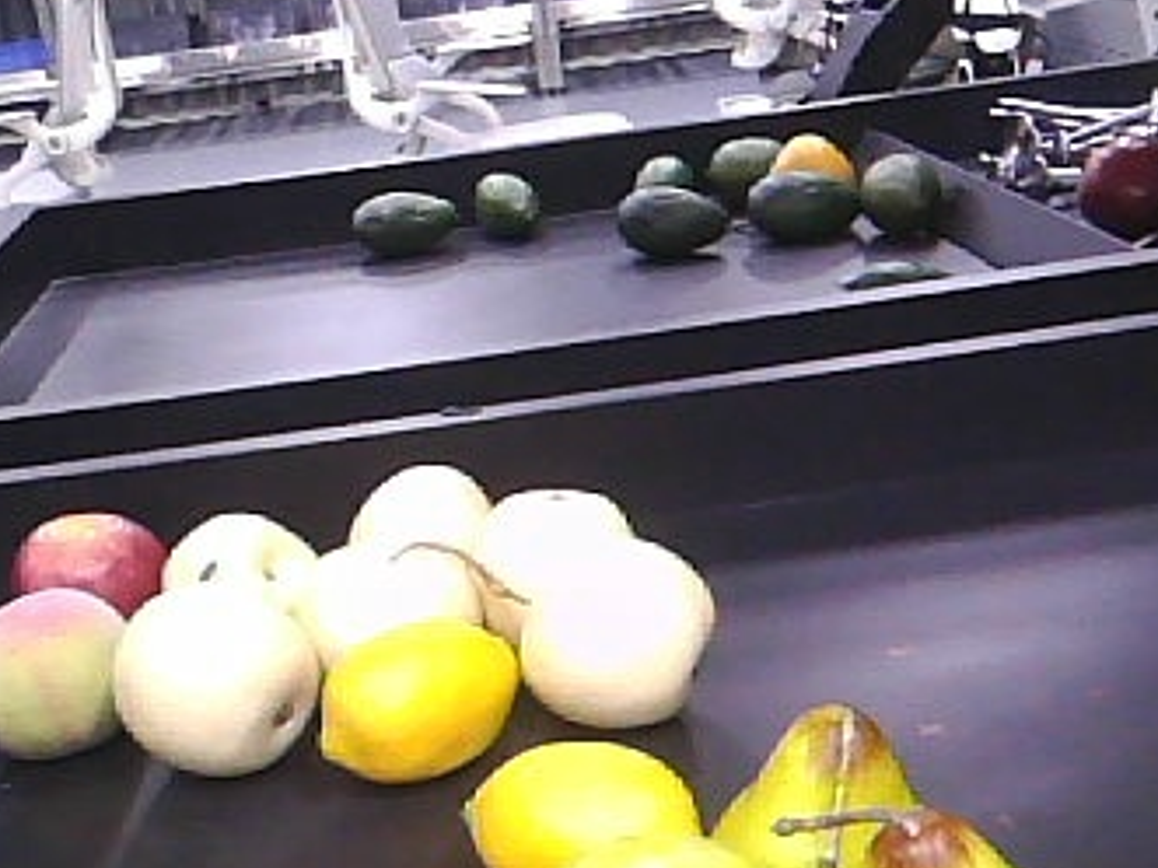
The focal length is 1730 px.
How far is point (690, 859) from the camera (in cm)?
52.0
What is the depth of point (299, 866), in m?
0.679
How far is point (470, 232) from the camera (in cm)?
170.1
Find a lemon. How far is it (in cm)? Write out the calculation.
Pixel: (414, 708)
Edge pixels: (323, 701), (512, 701)
Apparent span = 512 - 323 = 189 px
True span ~ 7.9 cm
Depth = focal length * true span / apparent span = 1730 * 7.9 / 189 = 72.3 cm
